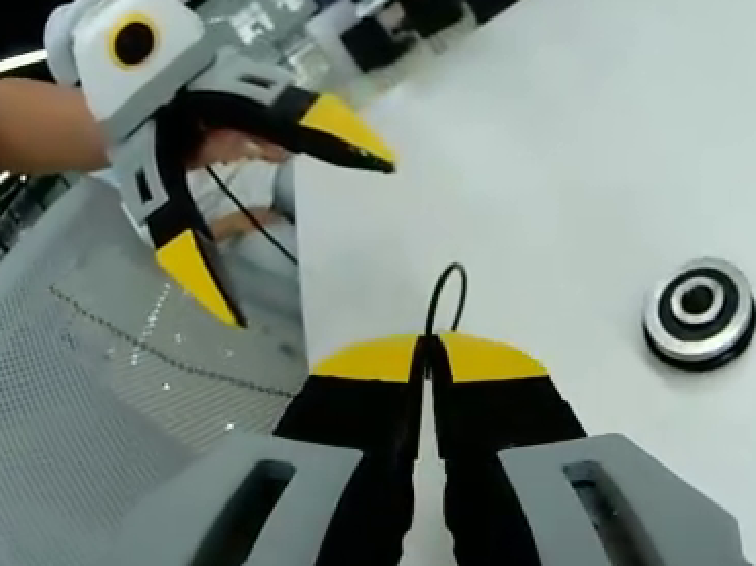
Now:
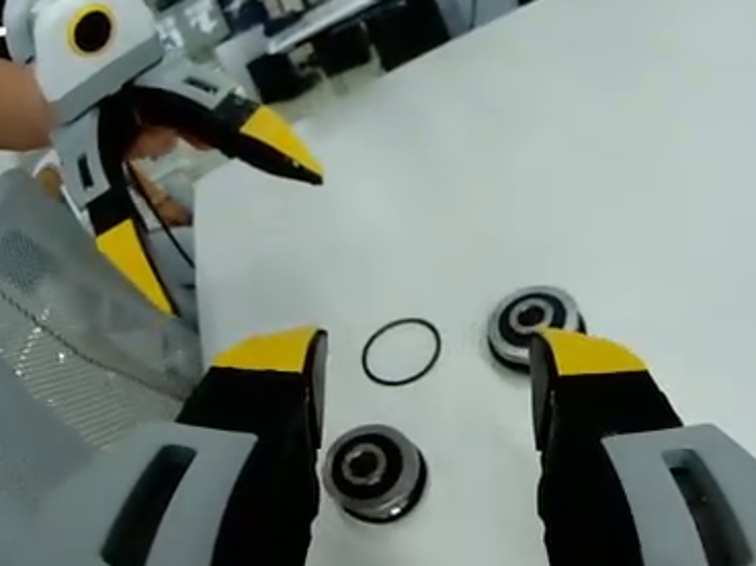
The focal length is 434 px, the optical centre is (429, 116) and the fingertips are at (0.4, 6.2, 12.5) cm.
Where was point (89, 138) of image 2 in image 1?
[146, 151]
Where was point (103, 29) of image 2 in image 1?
[145, 40]
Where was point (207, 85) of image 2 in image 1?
[264, 80]
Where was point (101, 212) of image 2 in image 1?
[160, 225]
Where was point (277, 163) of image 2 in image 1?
[344, 153]
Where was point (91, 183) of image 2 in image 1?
[149, 197]
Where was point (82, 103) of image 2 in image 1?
[135, 117]
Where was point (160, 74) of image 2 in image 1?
[214, 76]
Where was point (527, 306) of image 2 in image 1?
[691, 286]
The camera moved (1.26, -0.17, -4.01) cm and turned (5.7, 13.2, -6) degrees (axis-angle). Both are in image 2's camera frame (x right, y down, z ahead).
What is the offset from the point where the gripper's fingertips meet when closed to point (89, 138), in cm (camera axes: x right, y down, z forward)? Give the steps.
In image 1: (146, 151)
Lens distortion: too large to triangulate
Estimated depth ≈ 17.6 cm
Right of the camera ≈ -17.8 cm
Down from the camera ≈ 1.1 cm
Offset = (right, down, depth) − fingertips = (-17.8, 1.1, 17.6) − (0.4, 6.2, 12.5) = (-18.2, -5.1, 5.1) cm
Would the fingertips close on that exact spot? no
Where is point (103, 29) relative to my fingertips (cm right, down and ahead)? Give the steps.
In image 1: (145, 40)
Lens distortion: too large to triangulate
Estimated depth ≈ 17.9 cm
Right of the camera ≈ -17.3 cm
Down from the camera ≈ -4.6 cm
Offset = (right, down, depth) − fingertips = (-17.3, -4.6, 17.9) − (0.4, 6.2, 12.5) = (-17.7, -10.8, 5.4) cm
Would the fingertips close on that exact spot? no
